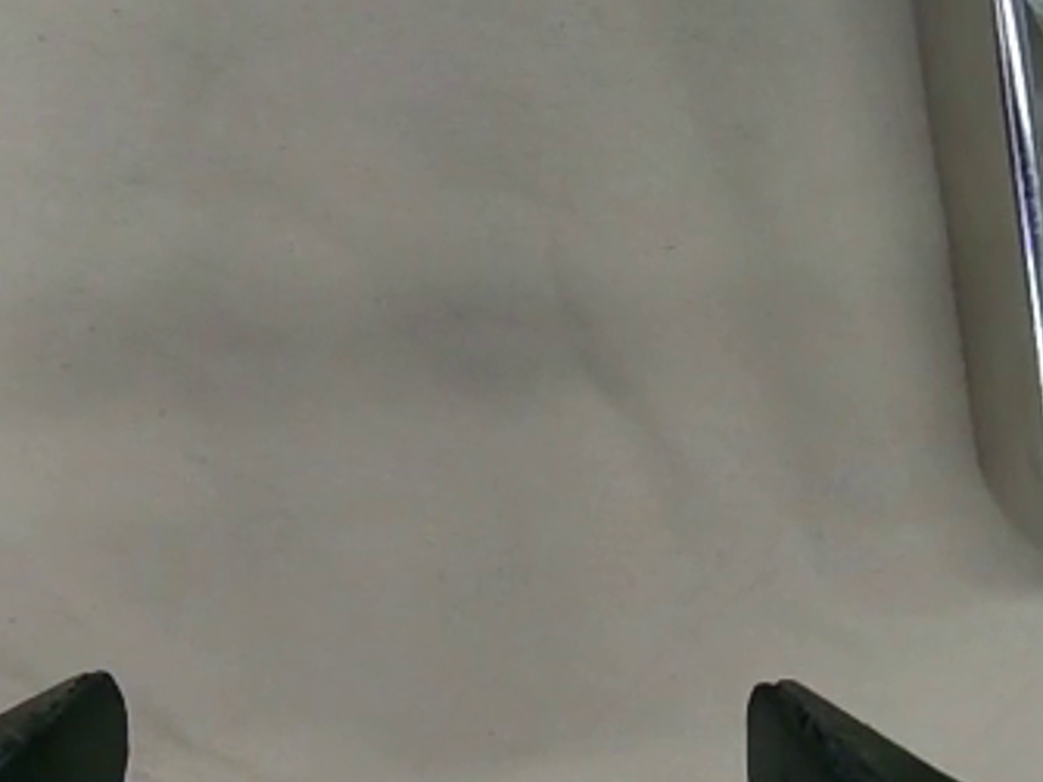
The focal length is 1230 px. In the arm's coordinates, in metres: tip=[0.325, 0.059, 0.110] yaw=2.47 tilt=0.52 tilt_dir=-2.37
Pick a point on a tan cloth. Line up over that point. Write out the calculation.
Tan cloth: pixel (316, 269)
Where the gripper would land: (426, 476)
Error right in the image ≈ -0.019 m
Error up in the image ≈ 0.040 m
Image right, in the arm's axes = (cos(yaw), sin(yaw)) = (cos(2.47), sin(2.47)) = (-0.783, 0.622)
Image up, in the arm's axes = (-sin(yaw), cos(yaw)) = (-0.622, -0.783)
Move = error right * image right + error up * image up = -0.019 * (-0.783, 0.622) + 0.040 * (-0.622, -0.783) = (-0.010, -0.043) m
Goal = tip + move = (0.325, 0.059) + (-0.010, -0.043) = (0.315, 0.016) m
Distance to move = sqrt((-0.010)^2 + (-0.043)^2) = 0.044 m
Lined up to begin with (within 0.02 m)? 0.044 >= 0.02, so no
